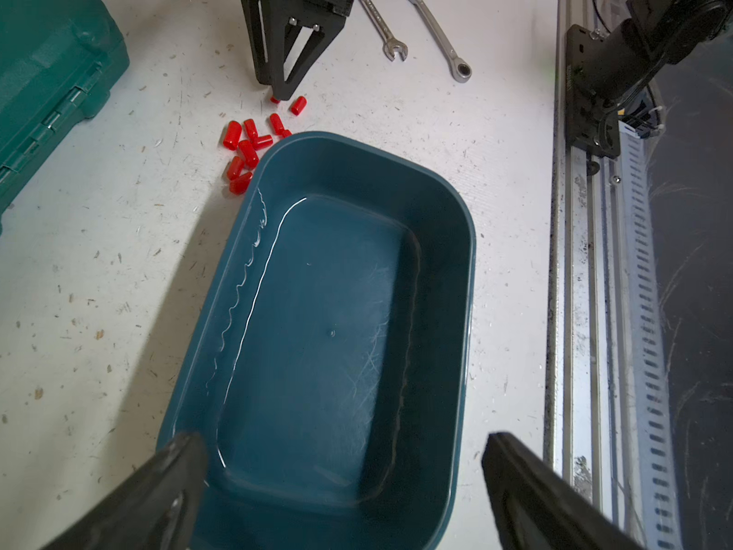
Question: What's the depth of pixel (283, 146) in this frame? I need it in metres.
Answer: 0.205

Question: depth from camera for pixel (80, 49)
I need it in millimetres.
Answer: 204

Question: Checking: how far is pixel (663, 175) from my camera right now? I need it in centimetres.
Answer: 41.6

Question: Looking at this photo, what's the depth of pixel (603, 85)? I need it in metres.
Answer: 0.390

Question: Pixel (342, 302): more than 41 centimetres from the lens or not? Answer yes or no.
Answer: no

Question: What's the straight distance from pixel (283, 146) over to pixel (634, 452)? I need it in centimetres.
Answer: 38.2

